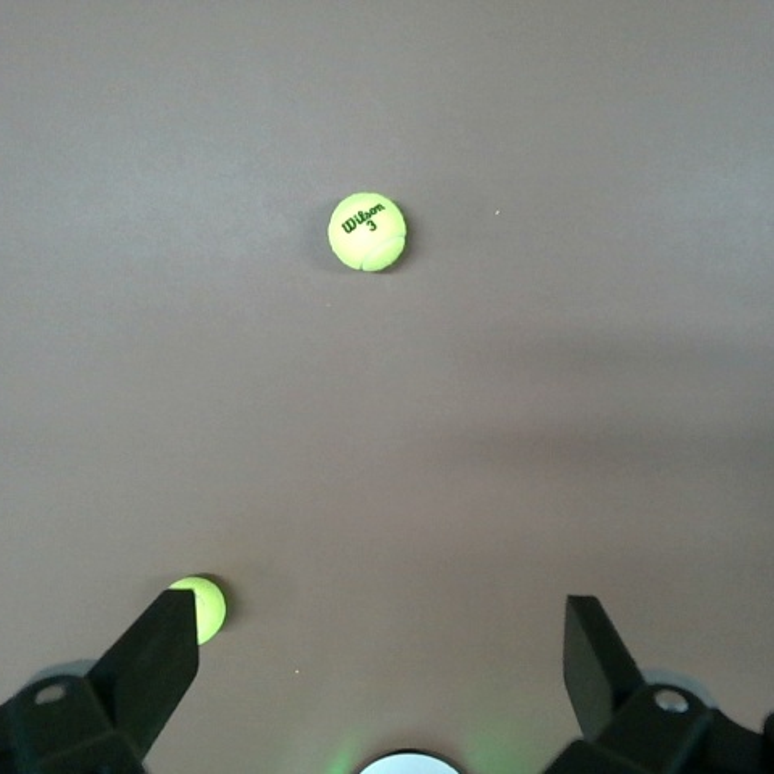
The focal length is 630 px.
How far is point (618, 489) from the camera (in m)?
0.646
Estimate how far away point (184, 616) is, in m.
0.146
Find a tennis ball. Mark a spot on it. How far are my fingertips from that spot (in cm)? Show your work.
Where the fingertips would meet: at (381, 630), depth ≈ 16.4 cm
Tennis ball: at (368, 224), depth ≈ 53.3 cm
Forward = object depth - fingertip depth = 53.3 - 16.4 = 36.9 cm
Right of the fingertips ≈ -3.5 cm
Down from the fingertips ≈ -20.6 cm
Straight-line distance = √(forward² + right² + down²) = √(36.9² + (-3.5)² + (-20.6)²) = 42.4 cm
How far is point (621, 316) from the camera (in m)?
0.610
